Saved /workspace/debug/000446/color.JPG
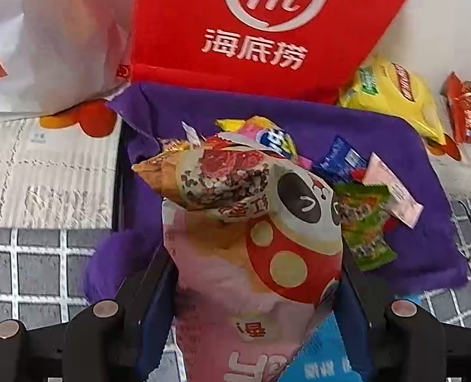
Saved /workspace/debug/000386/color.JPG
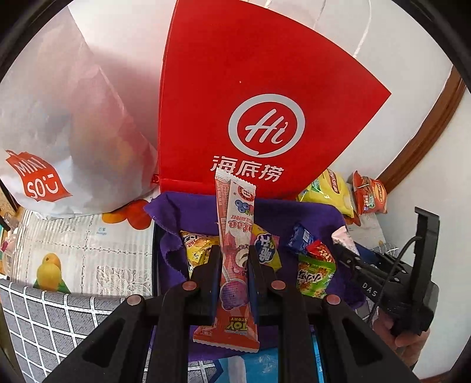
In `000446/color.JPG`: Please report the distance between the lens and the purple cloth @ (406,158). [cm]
37.4

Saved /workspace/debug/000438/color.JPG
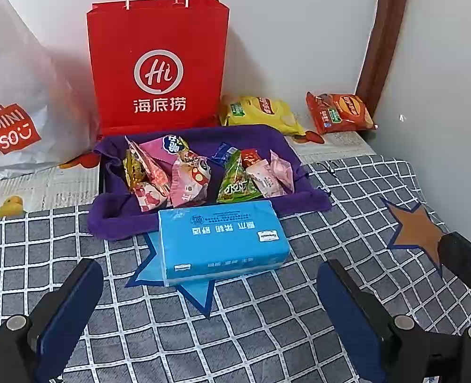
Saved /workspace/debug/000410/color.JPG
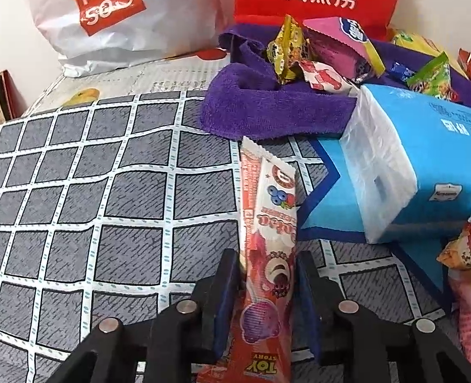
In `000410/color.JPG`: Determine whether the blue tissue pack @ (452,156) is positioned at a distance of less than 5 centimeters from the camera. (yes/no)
No.

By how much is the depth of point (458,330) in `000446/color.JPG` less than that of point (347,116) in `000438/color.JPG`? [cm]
60.7

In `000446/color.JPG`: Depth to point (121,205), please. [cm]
26.6

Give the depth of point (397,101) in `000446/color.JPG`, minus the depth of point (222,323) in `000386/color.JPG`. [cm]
31.1

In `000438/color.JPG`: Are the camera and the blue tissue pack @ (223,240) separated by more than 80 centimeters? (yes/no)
No.

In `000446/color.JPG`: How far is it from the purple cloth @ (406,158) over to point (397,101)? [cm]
8.0

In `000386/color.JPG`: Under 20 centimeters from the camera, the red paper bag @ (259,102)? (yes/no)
Yes.

